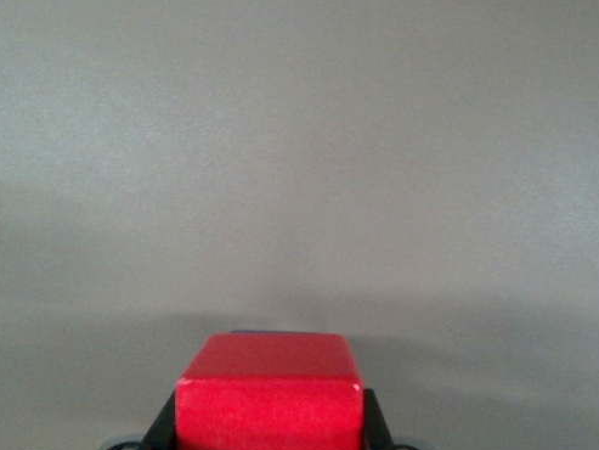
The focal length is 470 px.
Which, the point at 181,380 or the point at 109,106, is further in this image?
the point at 109,106

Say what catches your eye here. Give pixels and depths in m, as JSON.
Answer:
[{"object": "red block", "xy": [270, 438], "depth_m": 0.127}]

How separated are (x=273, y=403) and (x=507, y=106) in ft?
0.590

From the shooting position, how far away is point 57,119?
0.229 metres

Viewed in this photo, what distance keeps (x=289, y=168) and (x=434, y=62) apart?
0.086 meters

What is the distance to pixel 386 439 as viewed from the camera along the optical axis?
0.122 meters

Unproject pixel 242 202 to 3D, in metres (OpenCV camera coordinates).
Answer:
(-0.027, -0.011, 0.228)

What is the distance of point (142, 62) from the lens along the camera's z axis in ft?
0.749

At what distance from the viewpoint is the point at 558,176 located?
0.225m

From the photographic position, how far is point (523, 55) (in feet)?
0.740

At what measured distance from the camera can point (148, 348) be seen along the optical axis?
0.749 feet

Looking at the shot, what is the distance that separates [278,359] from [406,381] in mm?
105

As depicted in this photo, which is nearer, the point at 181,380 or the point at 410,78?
the point at 181,380

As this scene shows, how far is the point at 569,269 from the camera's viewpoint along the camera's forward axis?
22.5 centimetres

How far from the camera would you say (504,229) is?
0.741 ft

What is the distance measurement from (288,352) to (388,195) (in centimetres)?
10.2

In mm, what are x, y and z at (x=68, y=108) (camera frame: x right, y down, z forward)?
(-111, -56, 229)
